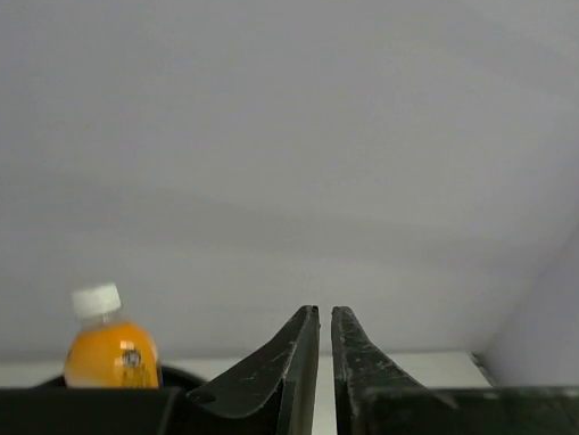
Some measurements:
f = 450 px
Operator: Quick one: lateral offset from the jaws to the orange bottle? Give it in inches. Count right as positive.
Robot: -6.1
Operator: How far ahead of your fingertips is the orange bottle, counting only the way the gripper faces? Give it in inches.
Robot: 2.7
